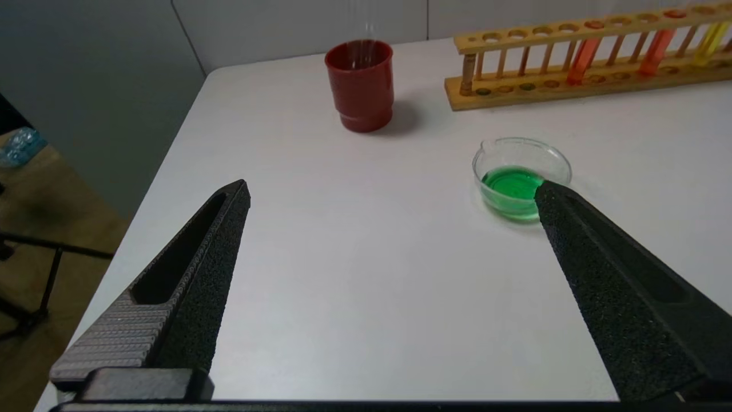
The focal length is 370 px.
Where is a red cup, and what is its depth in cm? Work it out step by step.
Location: (359, 59)
Endpoints: (358, 40), (360, 132)
Size in pixels = sqrt((360 - 358)^2 + (132 - 40)^2) = 92 px
Real size ≈ 11.4 cm
Depth = focal length * real size / size in pixels = 370 * 11.4 / 92 = 45.8 cm
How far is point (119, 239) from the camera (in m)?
1.58
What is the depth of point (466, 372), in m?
0.27
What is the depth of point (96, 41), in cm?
63.1
